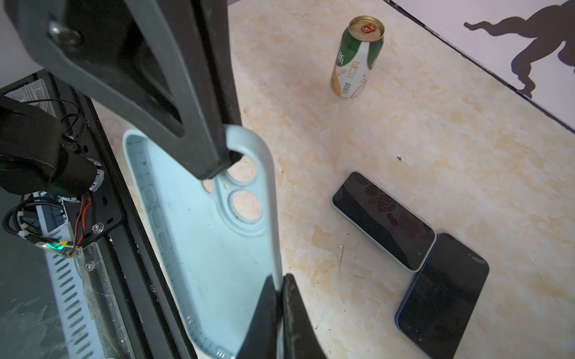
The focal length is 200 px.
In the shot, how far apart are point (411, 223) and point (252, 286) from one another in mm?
295

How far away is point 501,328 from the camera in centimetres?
26.6

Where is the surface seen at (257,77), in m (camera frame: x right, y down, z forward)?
(-0.049, -0.189, 0.429)

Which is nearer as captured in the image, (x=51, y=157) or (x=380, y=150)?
(x=51, y=157)

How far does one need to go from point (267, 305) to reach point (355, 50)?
1.139 ft

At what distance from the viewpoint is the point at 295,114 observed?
393 millimetres

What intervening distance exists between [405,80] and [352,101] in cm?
12.8

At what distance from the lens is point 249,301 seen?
0.365 feet

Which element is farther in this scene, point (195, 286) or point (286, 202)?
point (286, 202)

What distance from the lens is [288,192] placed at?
33.6 centimetres

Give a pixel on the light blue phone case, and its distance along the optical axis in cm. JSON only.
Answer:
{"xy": [199, 248], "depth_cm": 11.2}

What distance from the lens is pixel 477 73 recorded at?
0.422 m

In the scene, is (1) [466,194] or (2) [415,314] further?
(1) [466,194]

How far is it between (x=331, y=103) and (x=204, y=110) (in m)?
0.376

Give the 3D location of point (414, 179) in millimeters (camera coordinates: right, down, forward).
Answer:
(228, 11, 341)

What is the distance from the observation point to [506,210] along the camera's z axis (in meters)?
0.320

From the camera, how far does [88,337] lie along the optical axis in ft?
0.866

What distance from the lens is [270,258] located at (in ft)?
0.272
